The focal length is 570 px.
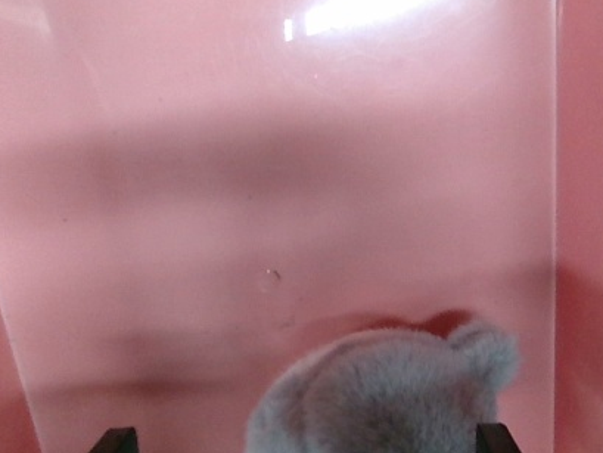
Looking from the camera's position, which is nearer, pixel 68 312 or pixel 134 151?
pixel 134 151

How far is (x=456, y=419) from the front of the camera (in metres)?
0.17

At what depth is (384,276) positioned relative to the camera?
0.22 m

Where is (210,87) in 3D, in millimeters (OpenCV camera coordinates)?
(-32, -49, 204)

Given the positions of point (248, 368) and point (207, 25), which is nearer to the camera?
point (207, 25)

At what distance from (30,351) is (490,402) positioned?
0.595 feet

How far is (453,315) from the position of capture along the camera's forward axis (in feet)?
0.72

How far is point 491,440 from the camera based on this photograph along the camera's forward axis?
133 mm

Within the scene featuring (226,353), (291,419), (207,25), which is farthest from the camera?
(226,353)

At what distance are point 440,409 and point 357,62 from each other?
0.12m

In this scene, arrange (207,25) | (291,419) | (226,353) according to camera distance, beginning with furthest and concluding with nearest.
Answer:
(226,353), (207,25), (291,419)

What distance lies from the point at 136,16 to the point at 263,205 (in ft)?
0.26

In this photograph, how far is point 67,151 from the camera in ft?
0.70

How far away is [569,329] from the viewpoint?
20.2cm

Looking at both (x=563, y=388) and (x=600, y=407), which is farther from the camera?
(x=563, y=388)

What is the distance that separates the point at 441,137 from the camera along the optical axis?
0.20 meters

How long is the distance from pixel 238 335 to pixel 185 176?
0.07 m

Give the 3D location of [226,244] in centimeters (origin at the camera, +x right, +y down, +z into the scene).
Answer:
(-2.8, 0.7, 21.9)

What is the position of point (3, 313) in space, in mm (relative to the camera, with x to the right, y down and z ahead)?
(-119, 35, 236)

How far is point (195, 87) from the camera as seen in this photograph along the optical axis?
0.670 ft

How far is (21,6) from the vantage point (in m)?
0.20

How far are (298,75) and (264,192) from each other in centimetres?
4.4

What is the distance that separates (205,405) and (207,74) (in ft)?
0.43
